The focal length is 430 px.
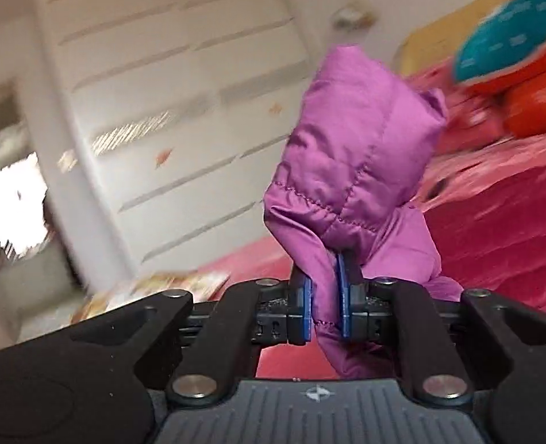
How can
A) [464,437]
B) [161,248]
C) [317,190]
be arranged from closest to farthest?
[464,437] < [317,190] < [161,248]

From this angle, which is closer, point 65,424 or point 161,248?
point 65,424

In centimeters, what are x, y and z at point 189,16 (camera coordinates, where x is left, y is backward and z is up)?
(54.6, -235.9, 121.8)

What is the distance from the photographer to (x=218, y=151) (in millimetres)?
2387

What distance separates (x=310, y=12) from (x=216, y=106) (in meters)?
0.894

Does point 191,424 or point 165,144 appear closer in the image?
point 191,424

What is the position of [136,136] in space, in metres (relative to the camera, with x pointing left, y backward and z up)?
(0.760, -2.239, 0.449)

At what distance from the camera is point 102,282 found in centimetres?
250.7

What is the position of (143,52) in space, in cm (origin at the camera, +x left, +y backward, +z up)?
(77.8, -226.2, 94.7)

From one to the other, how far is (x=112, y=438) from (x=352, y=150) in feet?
0.330

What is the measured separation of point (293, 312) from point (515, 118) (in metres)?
1.243

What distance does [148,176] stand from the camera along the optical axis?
7.386ft

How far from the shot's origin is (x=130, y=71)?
2.238 meters

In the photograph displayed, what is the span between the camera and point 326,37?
98.54 inches

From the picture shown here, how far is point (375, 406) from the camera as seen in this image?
5.8cm

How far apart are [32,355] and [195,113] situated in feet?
7.882

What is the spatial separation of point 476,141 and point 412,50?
3.057 ft

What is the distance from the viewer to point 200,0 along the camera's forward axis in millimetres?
2383

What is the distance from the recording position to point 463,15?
1644 millimetres

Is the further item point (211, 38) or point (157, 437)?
point (211, 38)

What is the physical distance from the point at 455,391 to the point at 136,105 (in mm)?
2419

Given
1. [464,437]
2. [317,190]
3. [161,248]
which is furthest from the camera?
[161,248]

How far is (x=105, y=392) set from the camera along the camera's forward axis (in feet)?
0.198
